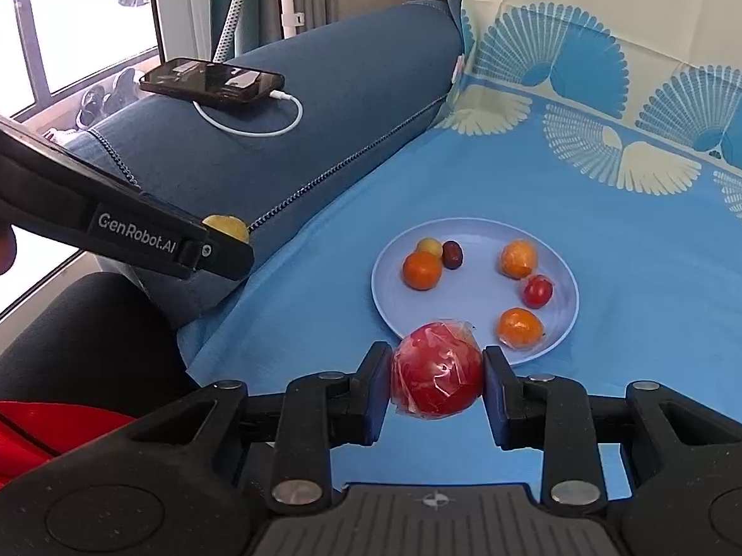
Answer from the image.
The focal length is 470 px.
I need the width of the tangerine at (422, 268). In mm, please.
39
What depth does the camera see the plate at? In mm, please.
469
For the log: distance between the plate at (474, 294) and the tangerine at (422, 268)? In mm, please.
59
